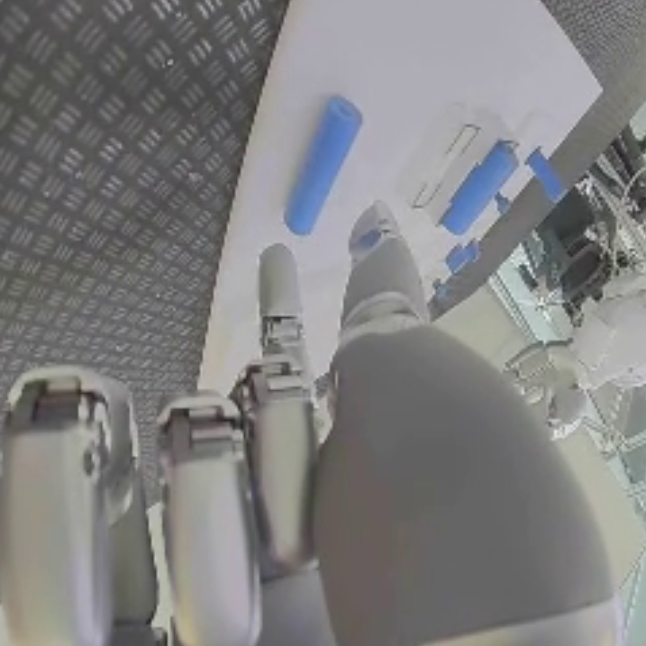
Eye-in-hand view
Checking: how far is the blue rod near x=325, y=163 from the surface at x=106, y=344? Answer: Around 12.3cm, point to point.
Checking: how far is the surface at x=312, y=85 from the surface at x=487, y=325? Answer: Around 133.1cm, point to point.
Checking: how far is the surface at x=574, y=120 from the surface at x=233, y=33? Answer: Around 37.1cm, point to point.
